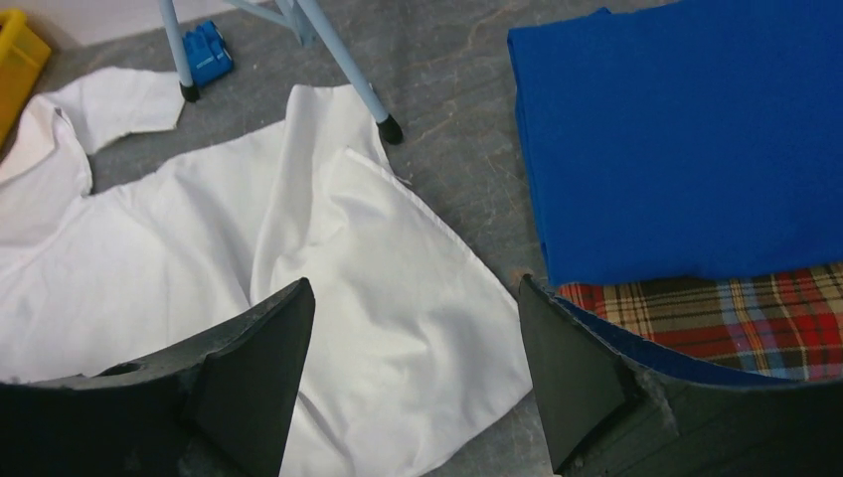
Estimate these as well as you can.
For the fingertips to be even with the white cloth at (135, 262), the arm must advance 181 mm.
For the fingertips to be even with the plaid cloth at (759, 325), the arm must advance 39 mm.
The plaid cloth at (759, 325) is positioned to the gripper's right.
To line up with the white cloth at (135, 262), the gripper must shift left.
